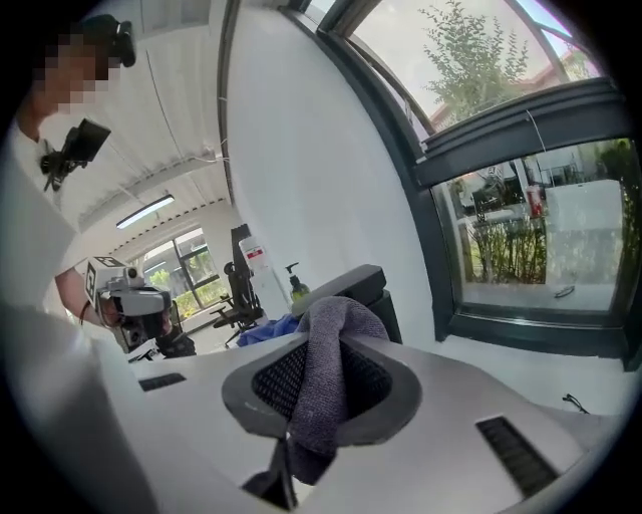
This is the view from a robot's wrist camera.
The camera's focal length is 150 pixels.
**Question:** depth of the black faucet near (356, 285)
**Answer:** ~13.3 cm.

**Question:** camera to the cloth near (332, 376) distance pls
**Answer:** ~7.9 cm.

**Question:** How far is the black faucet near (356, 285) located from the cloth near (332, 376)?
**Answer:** ~7.6 cm.

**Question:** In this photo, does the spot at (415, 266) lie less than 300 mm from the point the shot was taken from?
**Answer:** No.

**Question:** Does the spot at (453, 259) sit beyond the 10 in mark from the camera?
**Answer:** Yes.

